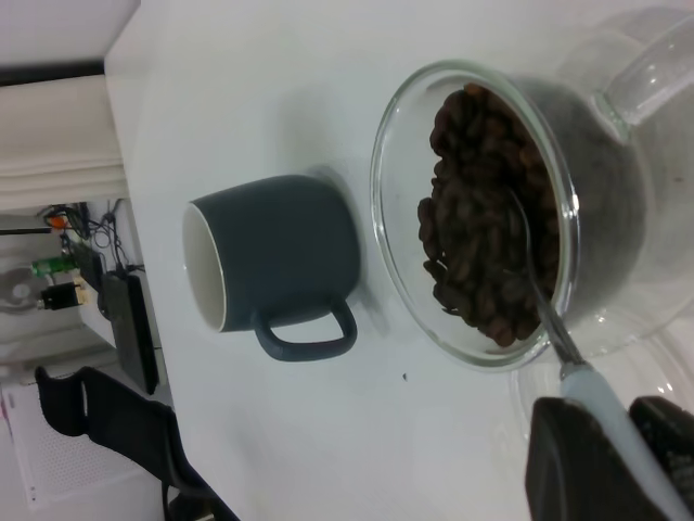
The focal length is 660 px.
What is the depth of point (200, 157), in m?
0.619
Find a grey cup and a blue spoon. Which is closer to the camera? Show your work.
Grey cup: at (275, 255), depth ≈ 36.2 cm
Blue spoon: at (549, 308), depth ≈ 16.6 cm
Depths: 16.6 < 36.2
Answer: blue spoon
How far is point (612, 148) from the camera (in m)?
0.165
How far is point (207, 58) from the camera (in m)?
0.544
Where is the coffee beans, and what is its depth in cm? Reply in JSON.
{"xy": [482, 218], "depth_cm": 18.3}
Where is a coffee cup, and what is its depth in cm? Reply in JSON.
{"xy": [608, 195], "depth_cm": 16.2}
